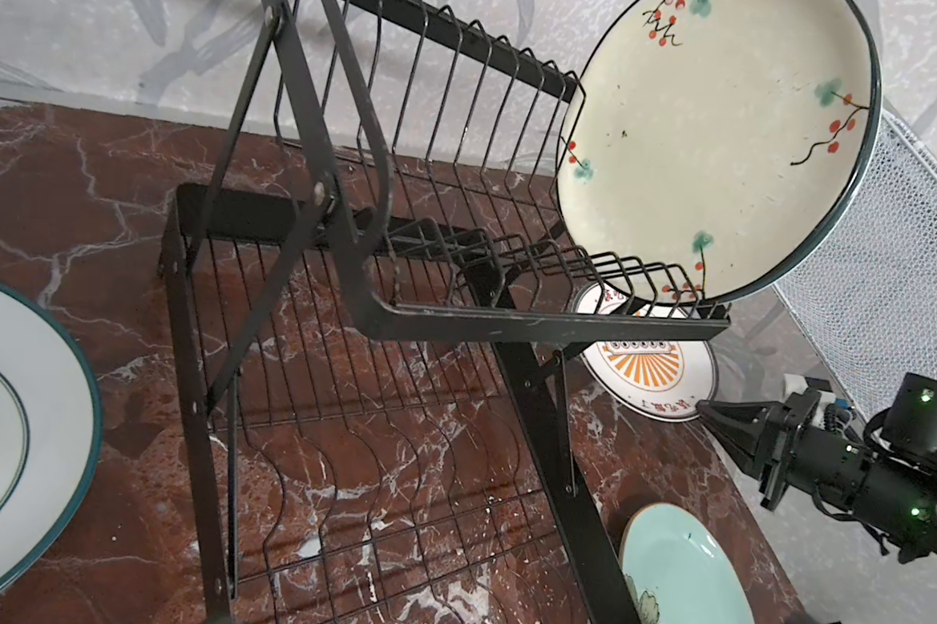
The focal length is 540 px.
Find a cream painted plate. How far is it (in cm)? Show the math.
Position in the image: (716, 138)
Opposite edges: (587, 63), (862, 171)
Size in pixels = √((862 − 587)² + (171 − 63)²) = 295 px
True size ≈ 18.9 cm
Depth = focal length × true size / size in pixels = 540 × 18.9 / 295 = 34.6 cm
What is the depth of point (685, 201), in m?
0.343
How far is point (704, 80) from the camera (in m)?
0.337
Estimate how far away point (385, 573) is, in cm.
39.3
